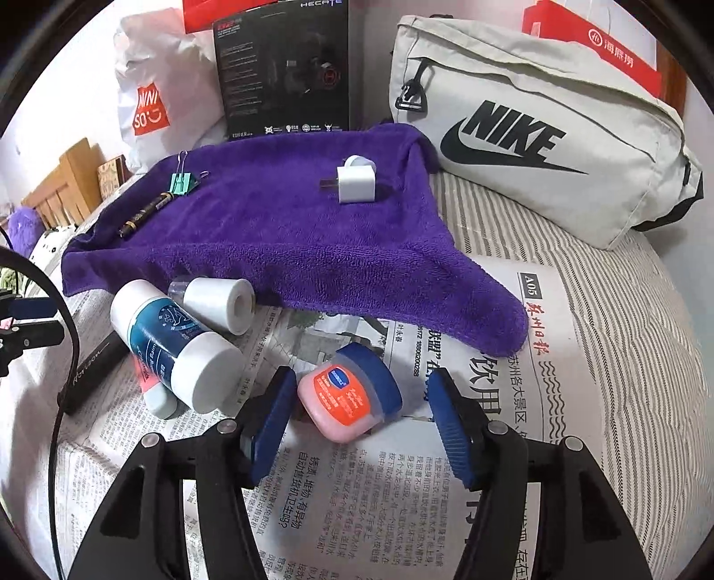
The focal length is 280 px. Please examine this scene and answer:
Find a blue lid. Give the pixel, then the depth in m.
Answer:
[379, 376], 0.102 m

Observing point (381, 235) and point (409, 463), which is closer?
point (409, 463)

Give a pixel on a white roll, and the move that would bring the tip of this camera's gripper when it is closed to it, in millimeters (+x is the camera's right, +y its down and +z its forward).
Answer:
[221, 304], offset (-69, -36, -10)

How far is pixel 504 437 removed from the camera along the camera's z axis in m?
0.067

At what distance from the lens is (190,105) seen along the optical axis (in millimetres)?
276

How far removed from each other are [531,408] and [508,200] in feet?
0.702

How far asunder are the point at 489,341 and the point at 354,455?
0.271ft

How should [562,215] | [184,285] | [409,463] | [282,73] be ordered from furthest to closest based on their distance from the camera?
[282,73] > [562,215] > [184,285] > [409,463]

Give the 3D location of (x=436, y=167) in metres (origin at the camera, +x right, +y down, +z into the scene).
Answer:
(0.079, -0.147, 0.264)

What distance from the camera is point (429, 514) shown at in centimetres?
8.3

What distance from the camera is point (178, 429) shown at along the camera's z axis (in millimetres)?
102

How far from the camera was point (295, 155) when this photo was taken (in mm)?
266

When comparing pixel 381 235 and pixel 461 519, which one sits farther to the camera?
pixel 381 235

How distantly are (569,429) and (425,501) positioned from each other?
0.080 metres

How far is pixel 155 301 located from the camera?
0.103 meters

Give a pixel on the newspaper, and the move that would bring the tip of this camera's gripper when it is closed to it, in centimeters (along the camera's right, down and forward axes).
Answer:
(357, 499), offset (-0.3, 4.1, -4.1)

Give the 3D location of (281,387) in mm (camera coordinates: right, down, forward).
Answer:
(-30, 31, 96)

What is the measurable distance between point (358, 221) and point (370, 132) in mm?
136

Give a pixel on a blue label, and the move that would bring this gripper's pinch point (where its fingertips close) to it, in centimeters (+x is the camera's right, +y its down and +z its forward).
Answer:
[174, 338], offset (-7.9, -2.2, -3.5)

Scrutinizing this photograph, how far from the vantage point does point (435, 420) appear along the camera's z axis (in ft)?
0.326

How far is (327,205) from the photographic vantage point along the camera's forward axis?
211 mm
